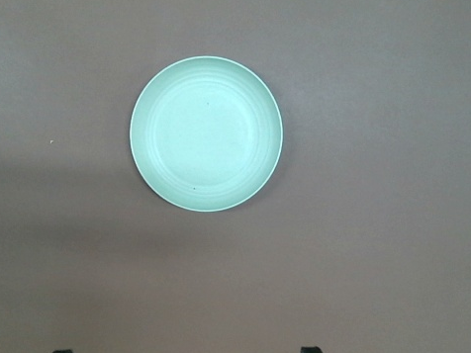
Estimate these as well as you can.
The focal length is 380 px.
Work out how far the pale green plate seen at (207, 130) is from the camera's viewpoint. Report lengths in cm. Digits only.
57.9
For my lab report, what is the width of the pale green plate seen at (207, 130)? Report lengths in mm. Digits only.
225
